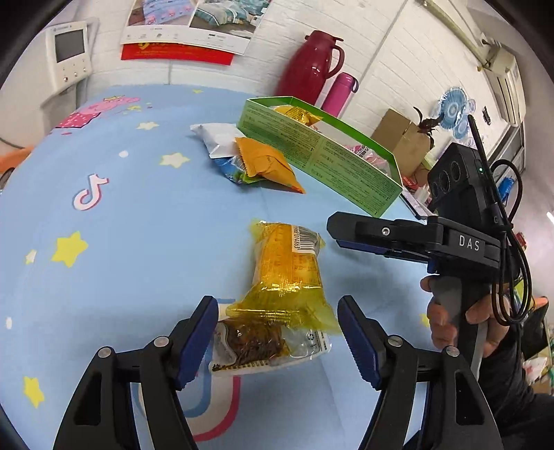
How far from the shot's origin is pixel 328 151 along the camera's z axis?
0.28 m

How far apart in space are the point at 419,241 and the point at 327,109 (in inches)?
25.55

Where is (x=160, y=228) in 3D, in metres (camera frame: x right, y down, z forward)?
(-0.106, -0.014, 0.171)

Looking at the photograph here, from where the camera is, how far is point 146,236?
16.1cm

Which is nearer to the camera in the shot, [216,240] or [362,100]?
[216,240]

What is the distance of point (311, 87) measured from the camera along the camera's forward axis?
505mm

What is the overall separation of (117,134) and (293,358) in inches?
15.02

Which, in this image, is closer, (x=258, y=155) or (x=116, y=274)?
(x=116, y=274)

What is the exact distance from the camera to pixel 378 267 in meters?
0.25

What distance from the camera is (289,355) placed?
0.460 ft

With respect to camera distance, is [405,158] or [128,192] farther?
[405,158]

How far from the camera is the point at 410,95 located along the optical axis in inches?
26.10

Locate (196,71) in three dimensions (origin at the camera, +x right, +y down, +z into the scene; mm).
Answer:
(-252, -534, 463)

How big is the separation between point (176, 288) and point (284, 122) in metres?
0.27

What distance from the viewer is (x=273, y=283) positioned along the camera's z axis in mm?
128

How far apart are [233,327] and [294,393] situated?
0.07 metres

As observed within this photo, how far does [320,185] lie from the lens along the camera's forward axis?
31.7cm
